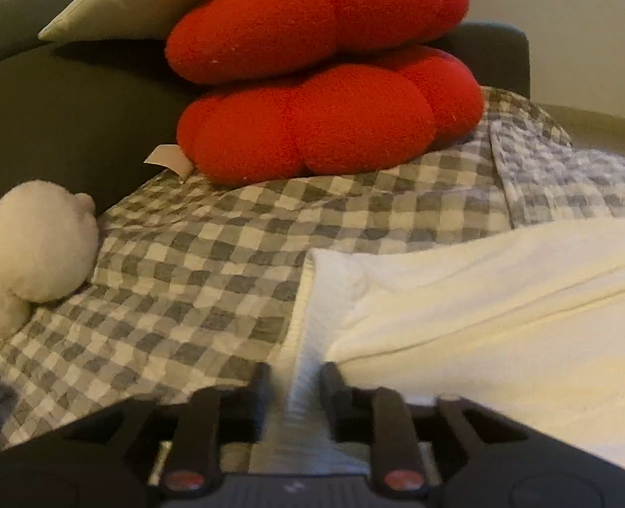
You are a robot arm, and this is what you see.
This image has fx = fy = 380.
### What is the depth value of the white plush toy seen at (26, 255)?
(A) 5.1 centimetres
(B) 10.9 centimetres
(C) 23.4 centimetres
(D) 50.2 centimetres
C

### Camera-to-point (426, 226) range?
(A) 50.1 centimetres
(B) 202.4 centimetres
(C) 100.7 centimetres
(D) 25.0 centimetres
D

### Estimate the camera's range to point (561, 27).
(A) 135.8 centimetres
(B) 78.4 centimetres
A

